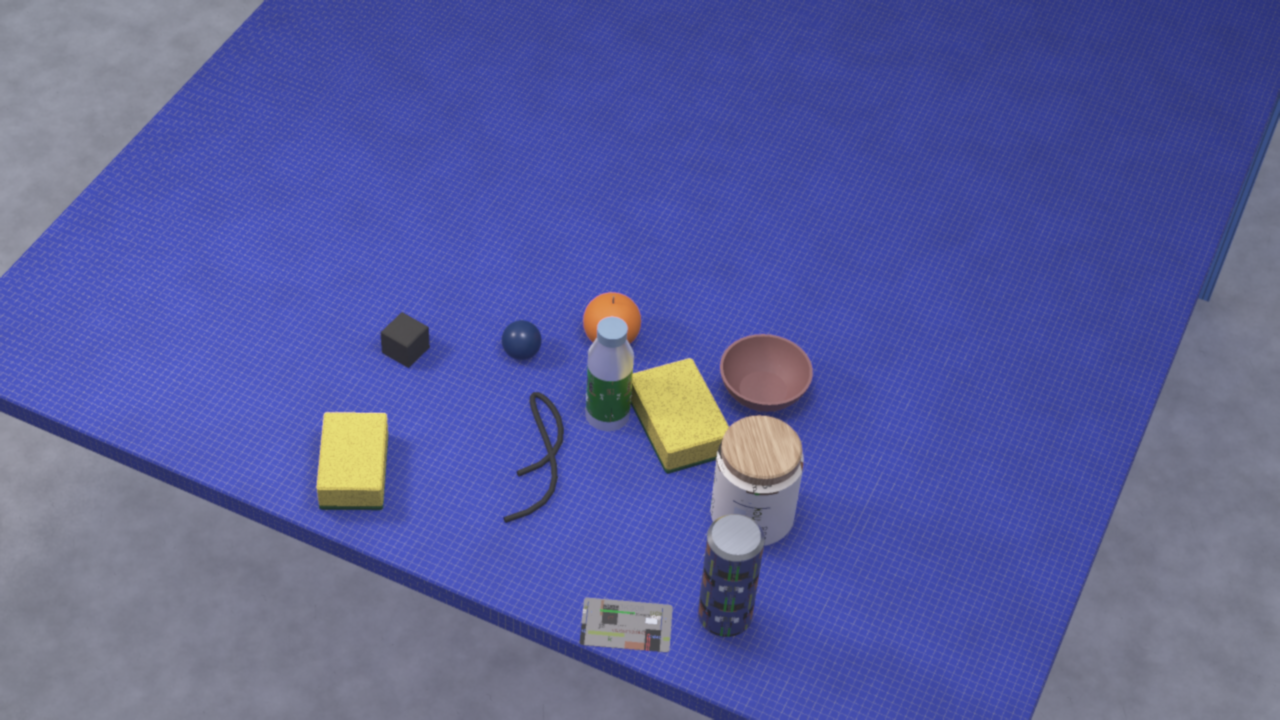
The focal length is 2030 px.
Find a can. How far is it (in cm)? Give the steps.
Location: (730, 574)
Opposite edges: (703, 571), (758, 579)
Span in the image = √((758 − 703)² + (579 − 571)²) = 56 px
True span ≈ 5.2 cm
Distance = focal length × true span / span in the image = 2030 × 5.2 / 56 = 188.5 cm
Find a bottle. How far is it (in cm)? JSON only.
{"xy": [609, 376], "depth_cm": 203.7}
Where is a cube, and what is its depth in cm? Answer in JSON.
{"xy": [405, 340], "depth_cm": 212.4}
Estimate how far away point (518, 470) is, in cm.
205.7
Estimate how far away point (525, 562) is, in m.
1.992
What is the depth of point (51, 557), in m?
2.720
